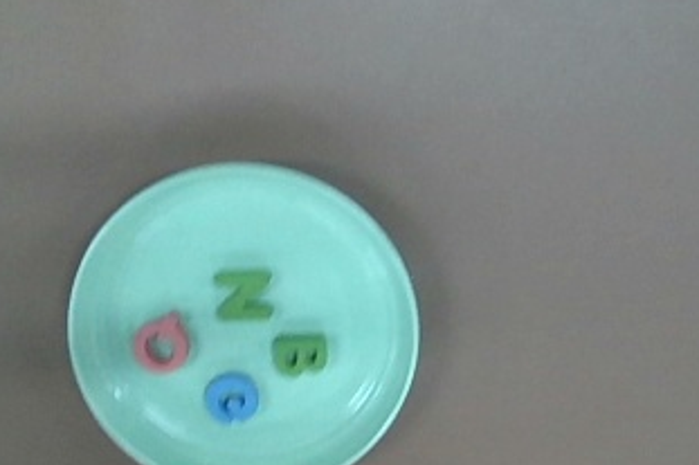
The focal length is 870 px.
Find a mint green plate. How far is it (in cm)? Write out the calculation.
Pixel: (284, 288)
Endpoints: (68, 331), (419, 331)
Apparent size = 419 - 68 = 351 px
Physical size ~ 19.8 cm
Distance = focal length * physical size / apparent size = 870 * 19.8 / 351 = 49.1 cm
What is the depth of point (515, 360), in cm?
53.3
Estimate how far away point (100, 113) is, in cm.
48.0
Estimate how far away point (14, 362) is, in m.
0.519
